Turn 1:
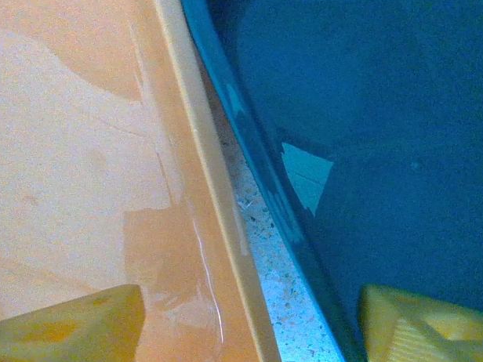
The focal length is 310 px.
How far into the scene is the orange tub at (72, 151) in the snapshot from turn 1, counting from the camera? 131 millimeters
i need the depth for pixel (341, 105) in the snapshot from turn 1 140 millimeters
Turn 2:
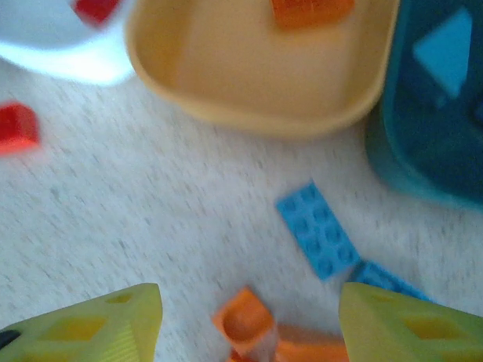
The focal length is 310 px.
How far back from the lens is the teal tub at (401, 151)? 166 millimeters
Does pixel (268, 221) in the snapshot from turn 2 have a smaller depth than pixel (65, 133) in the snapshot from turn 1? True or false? false
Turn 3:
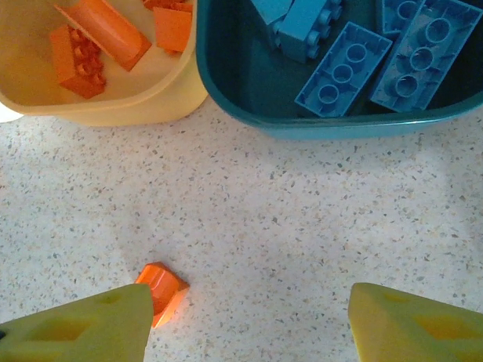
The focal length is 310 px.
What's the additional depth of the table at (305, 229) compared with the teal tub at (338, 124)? 62 millimeters
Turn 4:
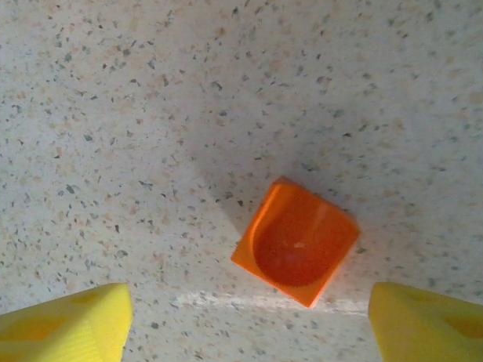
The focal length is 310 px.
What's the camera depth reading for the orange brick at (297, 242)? 103 millimeters
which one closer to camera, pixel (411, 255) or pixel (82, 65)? pixel (411, 255)
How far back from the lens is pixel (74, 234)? 146 millimeters
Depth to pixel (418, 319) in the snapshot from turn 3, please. 68 millimeters
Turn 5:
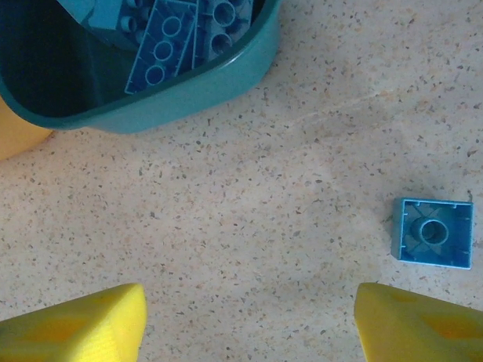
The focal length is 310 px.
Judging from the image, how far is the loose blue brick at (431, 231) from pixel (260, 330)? 113 millimeters
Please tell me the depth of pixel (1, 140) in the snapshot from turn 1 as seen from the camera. 128 millimeters
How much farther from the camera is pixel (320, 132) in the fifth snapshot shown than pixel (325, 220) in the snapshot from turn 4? 85 millimeters
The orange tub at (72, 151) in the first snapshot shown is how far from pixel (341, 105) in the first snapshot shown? 120 millimeters
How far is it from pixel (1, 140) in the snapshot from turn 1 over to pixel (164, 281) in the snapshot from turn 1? 91 millimeters
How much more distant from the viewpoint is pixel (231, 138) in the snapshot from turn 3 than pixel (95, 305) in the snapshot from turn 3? 160 millimeters
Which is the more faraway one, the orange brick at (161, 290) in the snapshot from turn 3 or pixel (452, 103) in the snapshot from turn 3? the orange brick at (161, 290) in the snapshot from turn 3
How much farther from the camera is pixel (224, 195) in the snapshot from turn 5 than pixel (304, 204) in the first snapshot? 58 millimeters
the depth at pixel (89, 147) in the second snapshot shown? 252 millimeters
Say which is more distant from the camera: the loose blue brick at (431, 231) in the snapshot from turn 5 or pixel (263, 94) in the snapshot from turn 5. pixel (263, 94) in the snapshot from turn 5
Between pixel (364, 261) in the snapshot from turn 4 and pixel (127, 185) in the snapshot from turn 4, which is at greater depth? pixel (127, 185) in the snapshot from turn 4
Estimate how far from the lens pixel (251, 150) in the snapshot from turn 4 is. 117 millimeters
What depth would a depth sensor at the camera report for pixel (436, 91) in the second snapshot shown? 211 millimeters
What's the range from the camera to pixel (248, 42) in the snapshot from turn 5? 132 millimeters
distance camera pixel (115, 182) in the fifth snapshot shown 222 millimeters
